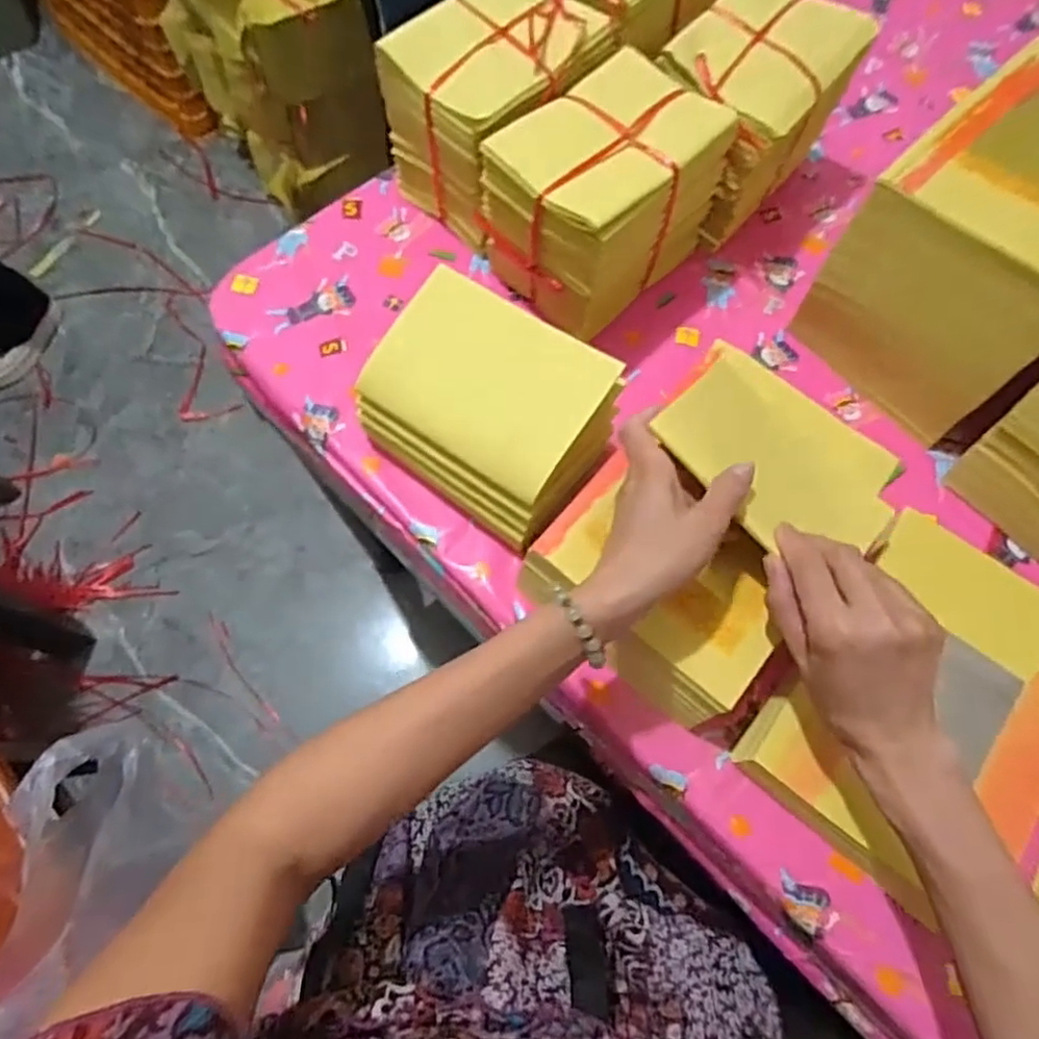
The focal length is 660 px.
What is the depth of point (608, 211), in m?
0.497
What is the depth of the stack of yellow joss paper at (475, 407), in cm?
49.8
